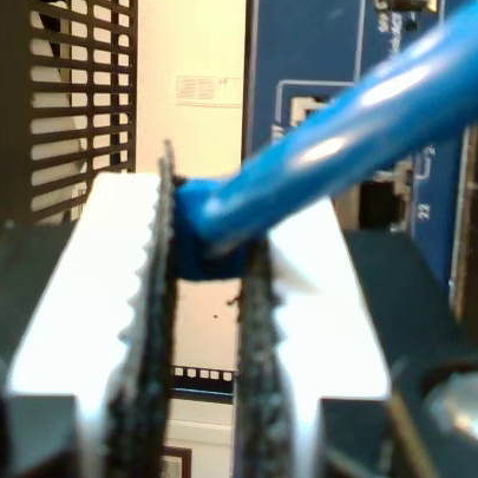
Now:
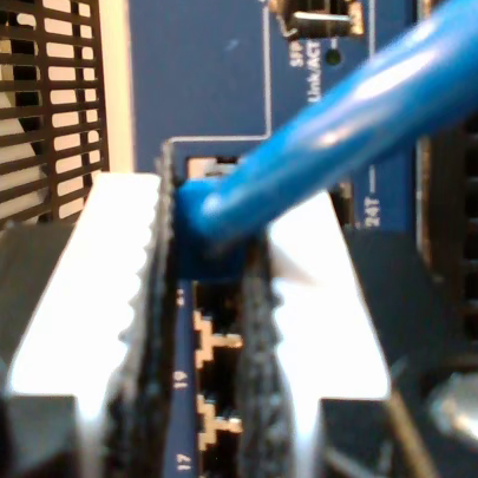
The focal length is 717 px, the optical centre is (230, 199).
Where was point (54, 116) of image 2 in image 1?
[95, 95]
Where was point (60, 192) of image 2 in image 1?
[95, 166]
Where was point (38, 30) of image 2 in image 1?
[88, 15]
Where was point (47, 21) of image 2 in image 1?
[96, 8]
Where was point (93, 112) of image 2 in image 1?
[125, 96]
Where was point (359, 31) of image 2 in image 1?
[433, 8]
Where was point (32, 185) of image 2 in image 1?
[72, 156]
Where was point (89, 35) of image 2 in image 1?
[126, 24]
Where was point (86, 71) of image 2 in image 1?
[121, 57]
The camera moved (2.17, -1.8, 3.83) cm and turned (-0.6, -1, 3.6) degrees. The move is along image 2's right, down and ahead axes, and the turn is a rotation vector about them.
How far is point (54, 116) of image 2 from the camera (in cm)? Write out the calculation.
Same point in image 1: (95, 95)
Lens distortion: small
With the camera's turn undone = (95, 95) rotated by (0.6, 1, -3.6) degrees = (101, 96)
Parallax in x = 101 - 54 = 47 px
Pixels from centre = 101 - 230 = -129 px
Depth = (focal length · move right - pixels from centre · move ahead) / parallax = (717 · 2.17 - (-129) · 3.83) / 47 = (1555.89 - (-494.07)) / 47 = 2049.96 / 47 = 43.6 cm
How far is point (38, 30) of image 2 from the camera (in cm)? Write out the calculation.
Same point in image 1: (88, 15)
Lens distortion: small
With the camera's turn undone = (88, 15) rotated by (0.6, 1, -3.6) degrees = (89, 17)
Parallax in x = 89 - 38 = 51 px
Pixels from centre = 89 - 230 = -141 px
Depth = (focal length · move right - pixels from centre · move ahead) / parallax = (717 · 2.17 - (-141) · 3.83) / 51 = (1555.89 - (-540.03)) / 51 = 2095.92 / 51 = 41.1 cm
